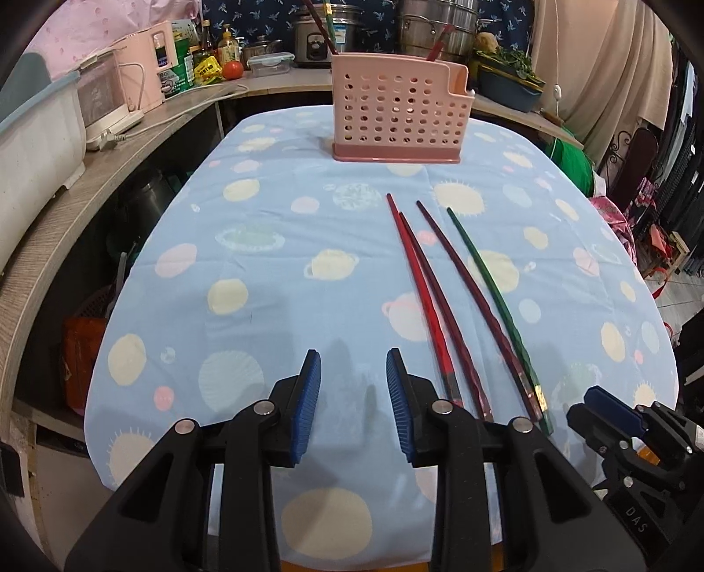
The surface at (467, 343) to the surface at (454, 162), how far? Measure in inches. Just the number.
11.0
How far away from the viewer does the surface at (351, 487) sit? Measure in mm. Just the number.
125
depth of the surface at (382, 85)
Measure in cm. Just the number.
25.1
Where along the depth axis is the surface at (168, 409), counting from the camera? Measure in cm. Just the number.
14.2
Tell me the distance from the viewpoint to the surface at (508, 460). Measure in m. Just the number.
0.055
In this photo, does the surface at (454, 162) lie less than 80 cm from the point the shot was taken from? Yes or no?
yes
